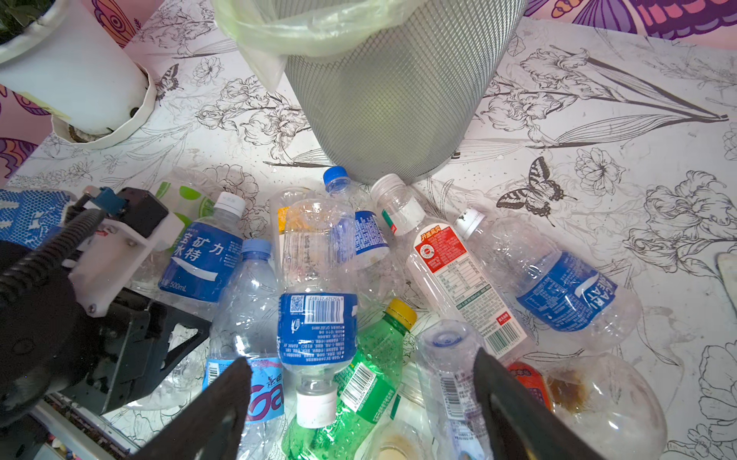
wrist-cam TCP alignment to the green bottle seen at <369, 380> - right 0.01 meters, down 0.12 meters
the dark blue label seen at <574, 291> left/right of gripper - right
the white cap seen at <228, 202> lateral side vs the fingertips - left
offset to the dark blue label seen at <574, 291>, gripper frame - right 0.18 meters, down 0.06 meters, forward 0.12 meters
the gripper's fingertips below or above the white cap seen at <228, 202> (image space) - below
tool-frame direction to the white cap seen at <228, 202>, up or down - down
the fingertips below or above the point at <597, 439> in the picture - above
